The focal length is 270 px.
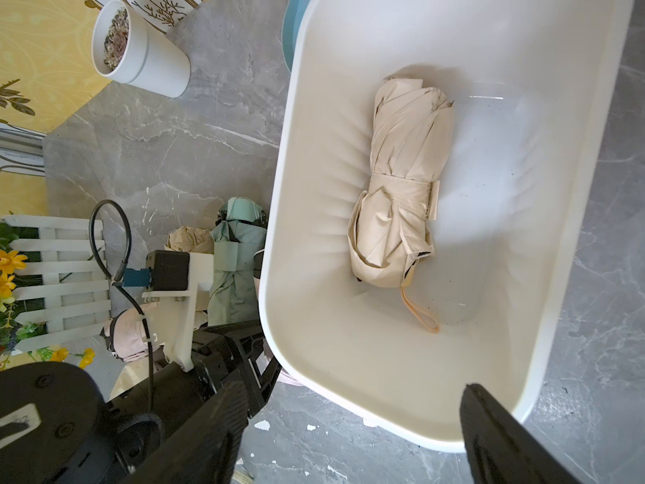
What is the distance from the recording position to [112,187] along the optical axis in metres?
0.56

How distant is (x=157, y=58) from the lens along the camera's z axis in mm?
401

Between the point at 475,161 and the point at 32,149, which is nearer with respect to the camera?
the point at 475,161

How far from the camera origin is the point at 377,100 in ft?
0.77

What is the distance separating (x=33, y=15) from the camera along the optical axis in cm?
45.3

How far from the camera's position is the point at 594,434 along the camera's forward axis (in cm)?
20.1

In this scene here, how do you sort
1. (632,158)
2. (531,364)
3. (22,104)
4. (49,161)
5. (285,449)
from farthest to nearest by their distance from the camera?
(49,161) > (22,104) > (285,449) > (632,158) > (531,364)

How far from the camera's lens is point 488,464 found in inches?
3.06

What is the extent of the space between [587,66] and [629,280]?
0.578 feet

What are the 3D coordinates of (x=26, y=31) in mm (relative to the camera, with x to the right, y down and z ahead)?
(-463, -309, 475)

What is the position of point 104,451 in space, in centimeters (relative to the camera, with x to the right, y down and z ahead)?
(-12.8, 11.6, 17.3)

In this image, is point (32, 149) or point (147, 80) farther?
point (32, 149)

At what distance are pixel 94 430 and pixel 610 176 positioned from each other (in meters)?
0.38

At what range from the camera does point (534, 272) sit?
13.1cm

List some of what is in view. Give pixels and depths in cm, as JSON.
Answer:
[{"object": "cream umbrella", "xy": [405, 187], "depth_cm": 22.5}]

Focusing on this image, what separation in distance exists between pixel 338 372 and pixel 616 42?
0.675 ft

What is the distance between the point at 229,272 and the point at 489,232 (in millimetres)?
279

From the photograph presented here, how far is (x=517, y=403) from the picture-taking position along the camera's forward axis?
0.12 meters
